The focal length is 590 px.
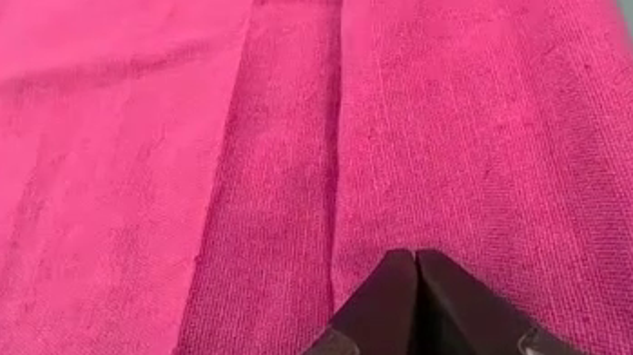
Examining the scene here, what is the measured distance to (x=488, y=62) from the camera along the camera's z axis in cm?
13.5

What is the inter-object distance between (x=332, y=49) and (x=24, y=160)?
0.315 ft

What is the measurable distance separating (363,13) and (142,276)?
0.279 feet

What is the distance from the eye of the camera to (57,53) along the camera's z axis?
196 mm

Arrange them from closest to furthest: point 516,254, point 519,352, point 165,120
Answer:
point 519,352 → point 516,254 → point 165,120

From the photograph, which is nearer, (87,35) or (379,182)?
(379,182)

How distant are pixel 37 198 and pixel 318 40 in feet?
0.29

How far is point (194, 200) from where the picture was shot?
0.15 m

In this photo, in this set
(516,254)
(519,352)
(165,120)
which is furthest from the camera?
(165,120)

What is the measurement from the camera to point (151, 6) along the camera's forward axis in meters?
0.19

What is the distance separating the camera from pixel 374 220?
12.5 centimetres

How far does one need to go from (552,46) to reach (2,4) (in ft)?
0.64

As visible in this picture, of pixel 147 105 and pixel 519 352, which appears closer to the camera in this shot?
pixel 519 352

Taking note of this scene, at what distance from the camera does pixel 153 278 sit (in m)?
0.14

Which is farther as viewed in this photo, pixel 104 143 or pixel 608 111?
pixel 104 143

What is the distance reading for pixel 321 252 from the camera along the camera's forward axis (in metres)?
0.13

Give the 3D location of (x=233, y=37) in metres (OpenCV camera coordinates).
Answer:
(-0.023, -0.040, 0.169)

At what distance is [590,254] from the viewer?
0.353ft

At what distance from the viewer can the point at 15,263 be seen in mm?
158

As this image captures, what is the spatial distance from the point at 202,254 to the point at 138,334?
0.02 metres

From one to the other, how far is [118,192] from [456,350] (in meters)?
0.11

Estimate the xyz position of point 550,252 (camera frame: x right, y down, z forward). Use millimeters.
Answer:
(45, 15, 111)

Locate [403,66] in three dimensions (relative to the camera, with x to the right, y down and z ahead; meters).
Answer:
(0.021, -0.027, 0.141)
